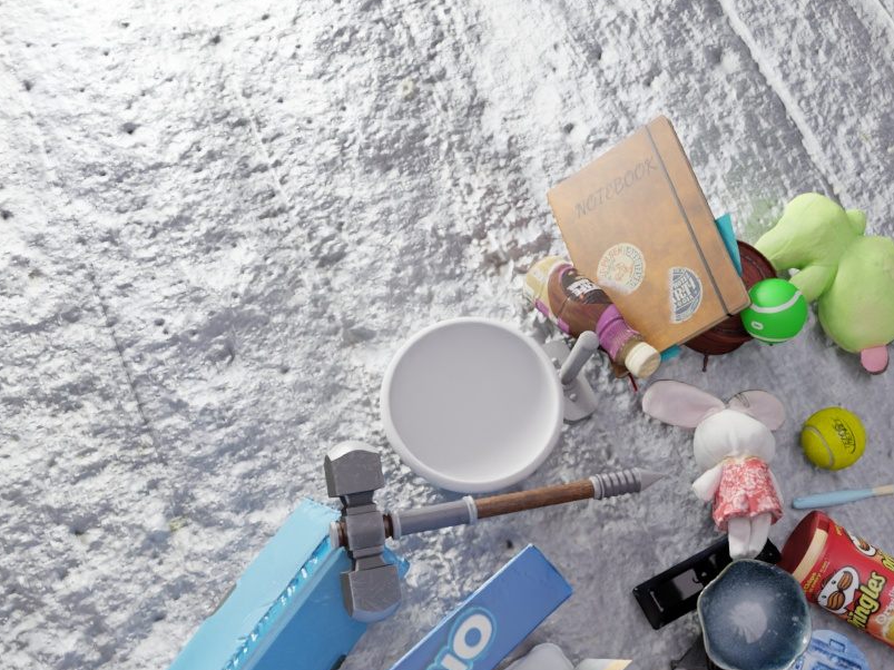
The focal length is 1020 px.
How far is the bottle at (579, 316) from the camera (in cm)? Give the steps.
Edge pixels: (530, 266), (654, 370)
True size ≈ 16.5 cm
Size in pixels = sqrt((654 - 530)^2 + (370 - 266)^2) = 162 px
Distance from the camera = focal length * true size / size in pixels = 1020 * 16.5 / 162 = 103.9 cm
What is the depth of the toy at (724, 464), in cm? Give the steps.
Edge pixels: (654, 381), (758, 554)
True size ≈ 20.1 cm
Size in pixels = sqrt((758 - 654)^2 + (554 - 381)^2) = 202 px
Distance from the camera = focal length * true size / size in pixels = 1020 * 20.1 / 202 = 101.5 cm
